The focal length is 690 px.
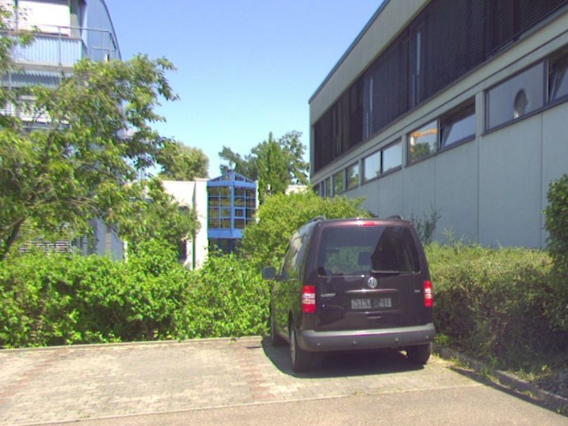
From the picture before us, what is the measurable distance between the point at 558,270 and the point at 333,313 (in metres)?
2.74

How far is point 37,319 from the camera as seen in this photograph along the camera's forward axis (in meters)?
12.1

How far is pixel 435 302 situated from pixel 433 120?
1062 cm

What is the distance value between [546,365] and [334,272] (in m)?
2.58

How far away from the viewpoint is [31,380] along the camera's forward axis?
904 cm

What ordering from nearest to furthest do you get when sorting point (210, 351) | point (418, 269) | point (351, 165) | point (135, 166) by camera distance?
1. point (418, 269)
2. point (210, 351)
3. point (135, 166)
4. point (351, 165)

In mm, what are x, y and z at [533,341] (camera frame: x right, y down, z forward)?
(2832, 1420, 7441)

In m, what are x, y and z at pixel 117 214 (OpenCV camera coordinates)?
(-3.13, 0.05, 14.29)

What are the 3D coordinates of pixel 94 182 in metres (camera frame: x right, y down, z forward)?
(-3.69, -0.56, 14.96)

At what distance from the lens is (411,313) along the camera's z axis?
8105 mm

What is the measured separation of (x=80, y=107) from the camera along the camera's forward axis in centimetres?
1585

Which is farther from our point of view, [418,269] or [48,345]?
[48,345]

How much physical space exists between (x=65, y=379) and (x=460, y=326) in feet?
16.3

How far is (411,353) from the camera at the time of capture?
856cm

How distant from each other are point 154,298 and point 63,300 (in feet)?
4.60

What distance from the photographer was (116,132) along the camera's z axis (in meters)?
16.4

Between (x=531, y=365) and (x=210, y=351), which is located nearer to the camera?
(x=531, y=365)

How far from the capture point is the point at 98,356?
35.6 ft

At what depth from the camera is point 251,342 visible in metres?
11.7

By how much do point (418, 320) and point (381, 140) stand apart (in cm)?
1557

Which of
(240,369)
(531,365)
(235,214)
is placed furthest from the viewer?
(235,214)

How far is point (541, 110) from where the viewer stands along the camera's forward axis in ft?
39.0

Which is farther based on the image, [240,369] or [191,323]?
[191,323]
